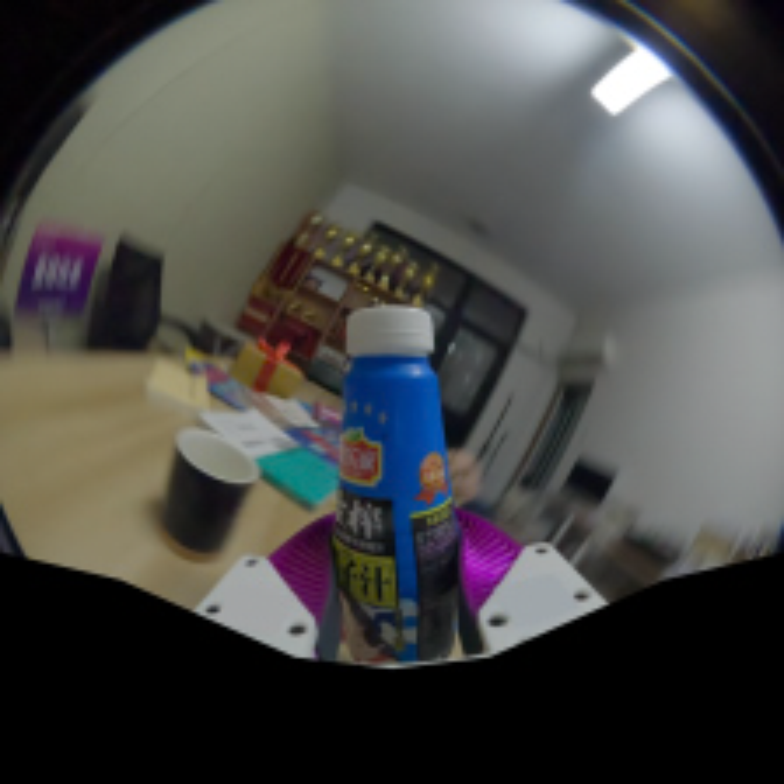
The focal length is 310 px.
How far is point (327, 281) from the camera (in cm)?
328.7
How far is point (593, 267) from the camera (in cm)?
261.7
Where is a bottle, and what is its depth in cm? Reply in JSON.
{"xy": [386, 474], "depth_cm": 9.2}
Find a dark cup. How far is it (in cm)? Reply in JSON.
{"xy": [208, 491], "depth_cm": 19.1}
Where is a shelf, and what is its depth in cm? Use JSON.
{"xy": [351, 274], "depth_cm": 328.7}
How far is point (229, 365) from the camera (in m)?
0.910
